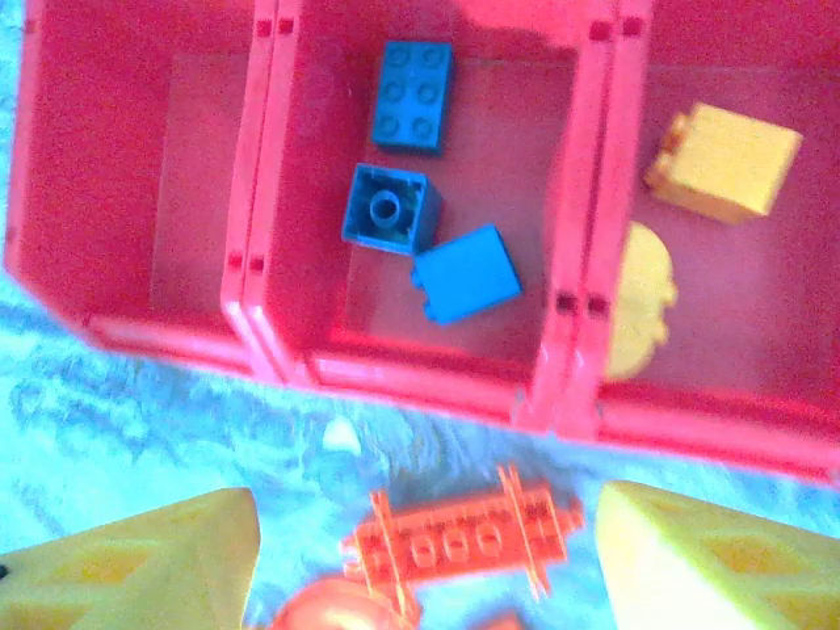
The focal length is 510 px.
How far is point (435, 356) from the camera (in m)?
0.248
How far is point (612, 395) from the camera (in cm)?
20.5
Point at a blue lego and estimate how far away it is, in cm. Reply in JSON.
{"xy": [465, 276], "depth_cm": 21.9}
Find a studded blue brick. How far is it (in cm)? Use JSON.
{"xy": [415, 78], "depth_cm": 23.5}
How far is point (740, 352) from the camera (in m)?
0.225
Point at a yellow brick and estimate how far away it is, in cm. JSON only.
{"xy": [722, 164], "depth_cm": 19.5}
